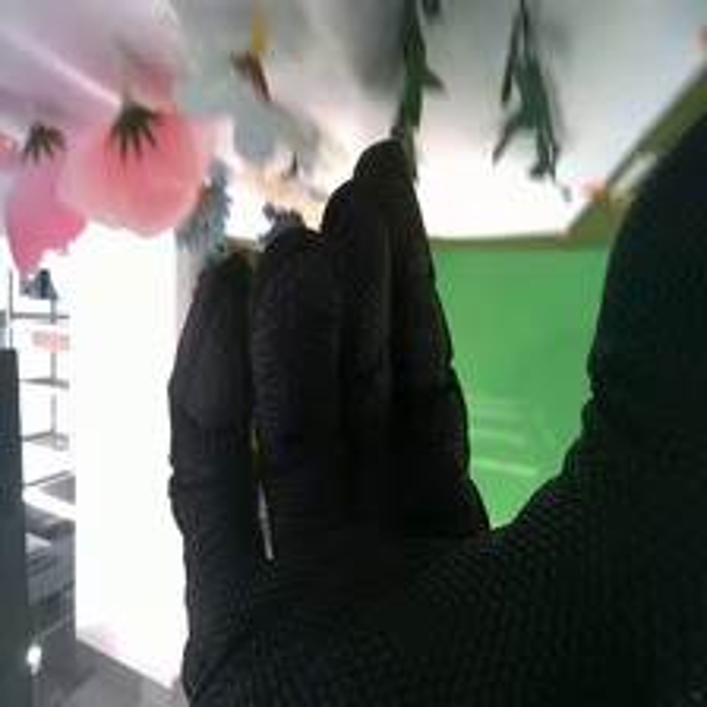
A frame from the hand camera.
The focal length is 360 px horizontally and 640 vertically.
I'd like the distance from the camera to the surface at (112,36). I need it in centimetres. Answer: Estimated at 11.3 centimetres.
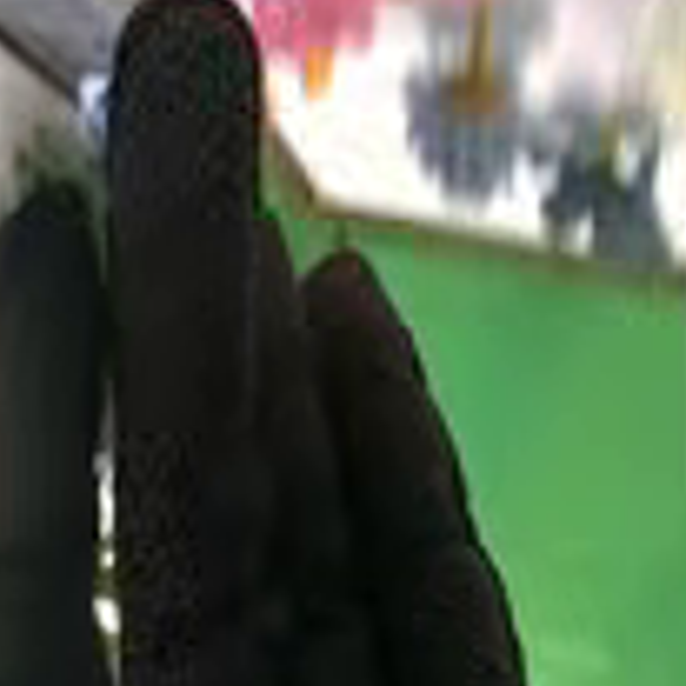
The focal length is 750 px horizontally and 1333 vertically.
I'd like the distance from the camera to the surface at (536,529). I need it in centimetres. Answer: Estimated at 117.5 centimetres.
